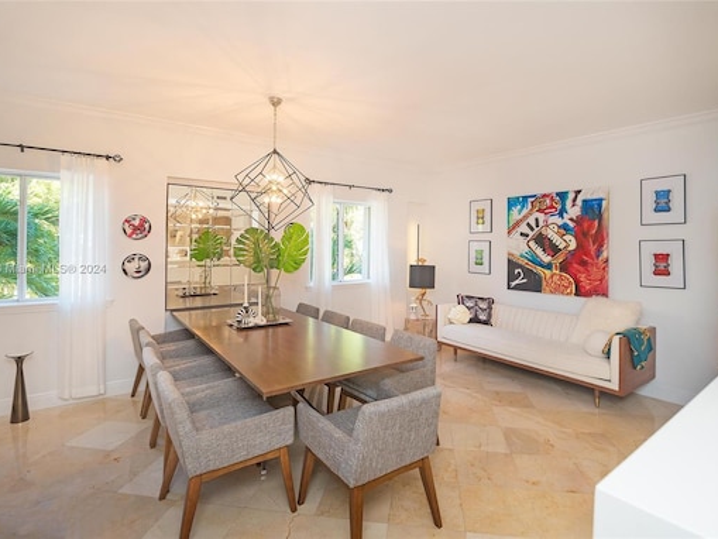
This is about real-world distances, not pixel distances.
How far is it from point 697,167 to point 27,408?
611 centimetres

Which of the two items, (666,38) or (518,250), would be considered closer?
(666,38)

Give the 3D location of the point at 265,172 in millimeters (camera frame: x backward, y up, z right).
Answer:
(-4511, 1125, -1071)

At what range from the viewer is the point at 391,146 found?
14.8ft

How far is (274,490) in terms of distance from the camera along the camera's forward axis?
2.23 m

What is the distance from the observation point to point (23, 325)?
11.2 feet

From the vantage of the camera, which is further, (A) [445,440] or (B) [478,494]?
(A) [445,440]

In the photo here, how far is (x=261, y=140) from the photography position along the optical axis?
4.36 metres

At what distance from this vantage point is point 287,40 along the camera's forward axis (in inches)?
90.0

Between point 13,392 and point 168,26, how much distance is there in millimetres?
3197

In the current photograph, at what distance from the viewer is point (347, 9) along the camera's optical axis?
1.97 metres

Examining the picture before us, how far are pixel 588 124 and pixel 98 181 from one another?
463cm

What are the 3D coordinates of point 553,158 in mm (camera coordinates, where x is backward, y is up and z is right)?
(-4317, 1280, 2262)

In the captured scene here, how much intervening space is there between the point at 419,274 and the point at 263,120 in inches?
108

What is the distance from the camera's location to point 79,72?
2.82 metres

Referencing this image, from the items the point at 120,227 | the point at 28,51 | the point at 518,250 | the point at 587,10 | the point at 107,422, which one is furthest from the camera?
the point at 518,250

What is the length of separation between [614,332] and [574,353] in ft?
1.38

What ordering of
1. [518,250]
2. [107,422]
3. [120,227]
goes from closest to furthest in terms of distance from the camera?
1. [107,422]
2. [120,227]
3. [518,250]

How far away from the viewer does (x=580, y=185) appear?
4100 millimetres

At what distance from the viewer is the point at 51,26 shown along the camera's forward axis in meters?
2.24

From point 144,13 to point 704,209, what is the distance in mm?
4478

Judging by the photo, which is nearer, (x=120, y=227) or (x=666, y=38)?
(x=666, y=38)

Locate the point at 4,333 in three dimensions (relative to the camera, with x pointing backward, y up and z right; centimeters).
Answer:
(-334, -54, -295)
